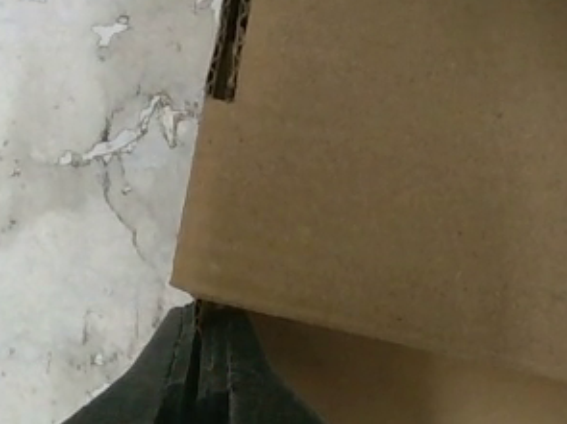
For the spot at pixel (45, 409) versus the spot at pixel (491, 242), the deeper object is the spot at pixel (45, 409).
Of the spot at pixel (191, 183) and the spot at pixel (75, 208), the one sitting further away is the spot at pixel (75, 208).
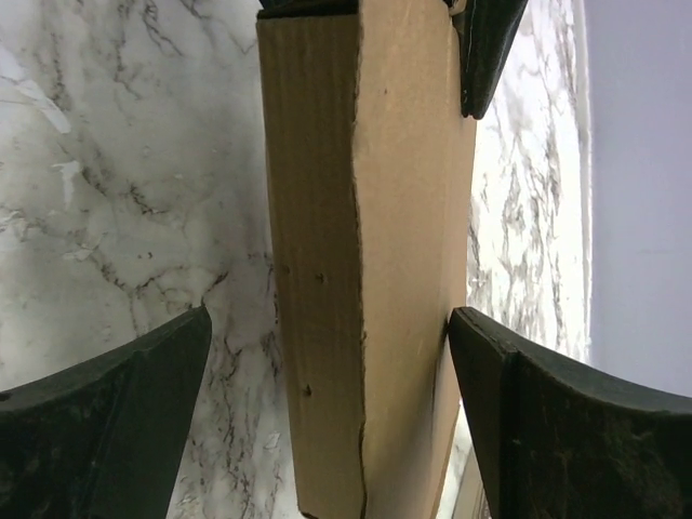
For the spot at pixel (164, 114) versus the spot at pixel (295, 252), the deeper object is the spot at pixel (164, 114).
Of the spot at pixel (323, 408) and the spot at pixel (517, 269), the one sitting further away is the spot at pixel (517, 269).
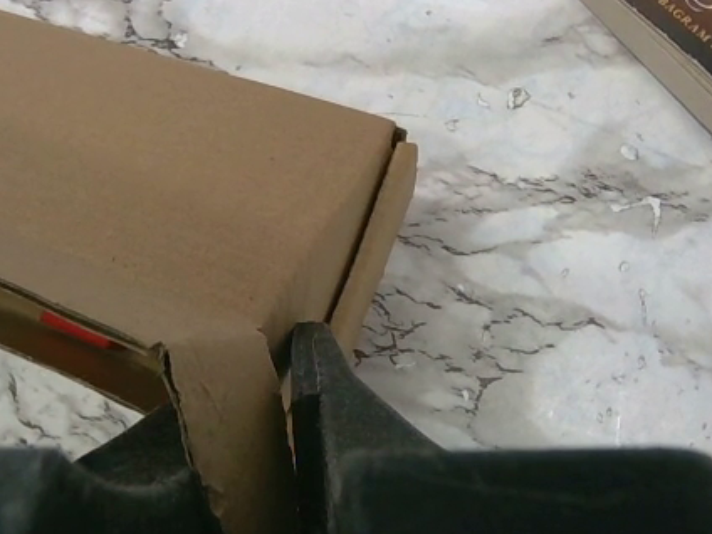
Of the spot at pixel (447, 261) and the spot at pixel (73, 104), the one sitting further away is the spot at pixel (447, 261).
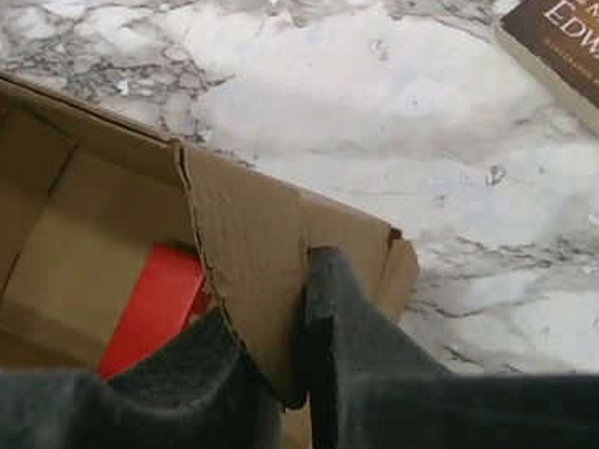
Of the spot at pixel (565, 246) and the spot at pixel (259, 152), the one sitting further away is the spot at pixel (259, 152).
